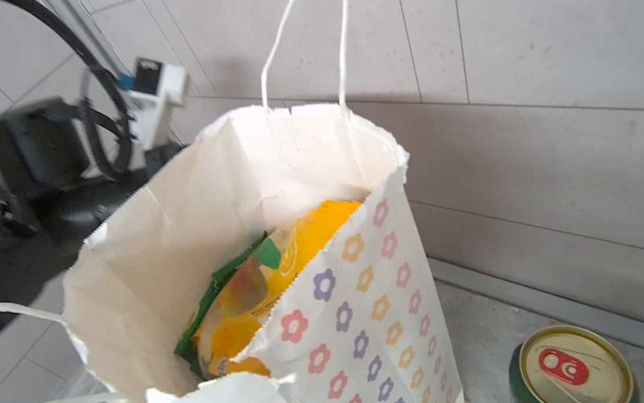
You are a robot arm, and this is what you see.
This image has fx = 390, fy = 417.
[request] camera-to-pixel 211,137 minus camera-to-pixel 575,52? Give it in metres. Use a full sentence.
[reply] The offset in depth of pixel 211,137 relative to pixel 575,52 is 0.051 m.
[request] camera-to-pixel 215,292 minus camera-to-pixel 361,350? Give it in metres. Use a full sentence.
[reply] The offset in depth of pixel 215,292 relative to pixel 361,350 is 0.121 m.
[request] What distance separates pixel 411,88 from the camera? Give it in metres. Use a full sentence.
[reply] Pixel 411,88 sits 0.332 m from the camera.
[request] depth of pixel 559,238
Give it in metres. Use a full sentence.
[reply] In this image, the depth of pixel 559,238 is roughly 0.366 m.
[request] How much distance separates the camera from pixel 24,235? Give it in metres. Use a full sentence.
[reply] Pixel 24,235 is at a depth of 0.292 m.
